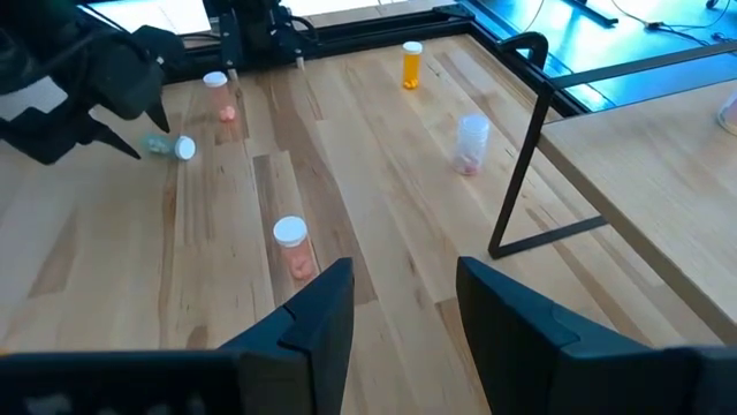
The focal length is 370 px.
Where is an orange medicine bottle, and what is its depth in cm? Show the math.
Pixel: (412, 46)
Edges: (412, 42), (412, 88)
Span in the image = 88 - 42 = 46 px
Real span ≈ 6.2 cm
Distance from the camera = focal length * real span / span in the image = 370 * 6.2 / 46 = 49.9 cm
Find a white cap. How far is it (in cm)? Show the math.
Pixel: (290, 228)
Edges: (278, 243), (302, 219)
Span in the image = sqrt((302 - 278)^2 + (243 - 219)^2) = 34 px
Real span ≈ 2.7 cm
Distance from the camera = focal length * real span / span in the image = 370 * 2.7 / 34 = 29.4 cm
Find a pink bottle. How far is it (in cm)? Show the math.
Pixel: (215, 80)
Edges: (212, 72), (232, 120)
Span in the image = sqrt((232 - 212)^2 + (120 - 72)^2) = 52 px
Real span ≈ 6.3 cm
Distance from the camera = focal length * real span / span in the image = 370 * 6.3 / 52 = 44.8 cm
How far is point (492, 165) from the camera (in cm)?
43.4
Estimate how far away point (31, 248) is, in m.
0.36
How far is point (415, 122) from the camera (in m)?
0.49
